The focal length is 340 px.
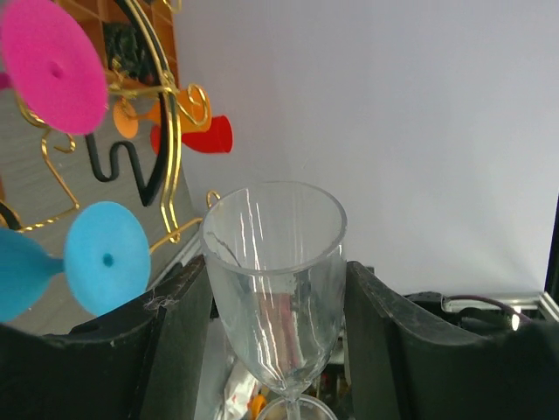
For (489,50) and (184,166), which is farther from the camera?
(184,166)

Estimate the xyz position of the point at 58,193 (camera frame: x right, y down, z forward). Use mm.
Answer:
(-339, -28, 520)

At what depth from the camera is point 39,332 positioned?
0.034 m

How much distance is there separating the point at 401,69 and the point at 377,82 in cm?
5.5

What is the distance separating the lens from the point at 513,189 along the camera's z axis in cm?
80.5

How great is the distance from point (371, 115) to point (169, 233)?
24.56 inches

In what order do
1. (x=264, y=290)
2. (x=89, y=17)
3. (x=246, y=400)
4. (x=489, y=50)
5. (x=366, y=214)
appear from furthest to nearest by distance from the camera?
1. (x=246, y=400)
2. (x=366, y=214)
3. (x=489, y=50)
4. (x=89, y=17)
5. (x=264, y=290)

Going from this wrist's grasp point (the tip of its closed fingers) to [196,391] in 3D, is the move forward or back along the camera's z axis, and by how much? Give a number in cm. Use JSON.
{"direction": "back", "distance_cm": 6.1}

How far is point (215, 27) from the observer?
0.791 metres

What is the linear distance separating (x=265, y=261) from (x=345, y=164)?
72.9cm

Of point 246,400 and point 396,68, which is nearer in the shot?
point 396,68

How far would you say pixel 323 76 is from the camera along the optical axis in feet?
2.597

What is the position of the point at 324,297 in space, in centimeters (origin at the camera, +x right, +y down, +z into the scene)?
(1.5, 2.9, 11.6)

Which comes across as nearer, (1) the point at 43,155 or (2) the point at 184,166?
(1) the point at 43,155

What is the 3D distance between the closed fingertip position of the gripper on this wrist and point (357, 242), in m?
0.813

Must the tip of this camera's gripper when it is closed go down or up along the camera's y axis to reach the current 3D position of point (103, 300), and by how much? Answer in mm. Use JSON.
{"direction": "down", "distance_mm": 38}

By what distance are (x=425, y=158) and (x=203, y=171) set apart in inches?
22.56

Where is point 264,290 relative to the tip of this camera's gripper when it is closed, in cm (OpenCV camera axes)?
(-0.3, 0.8, -4.3)

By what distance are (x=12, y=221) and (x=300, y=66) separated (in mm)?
646

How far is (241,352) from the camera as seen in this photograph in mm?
128

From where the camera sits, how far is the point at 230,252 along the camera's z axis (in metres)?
0.142

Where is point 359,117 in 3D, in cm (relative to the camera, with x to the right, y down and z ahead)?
(18.7, -22.1, 80.4)

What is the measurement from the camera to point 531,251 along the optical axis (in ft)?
2.812

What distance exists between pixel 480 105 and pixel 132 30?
0.725m

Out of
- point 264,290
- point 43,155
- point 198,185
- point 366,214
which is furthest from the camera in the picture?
point 198,185

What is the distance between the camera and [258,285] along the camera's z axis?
105 millimetres

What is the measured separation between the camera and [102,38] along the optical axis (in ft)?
1.804
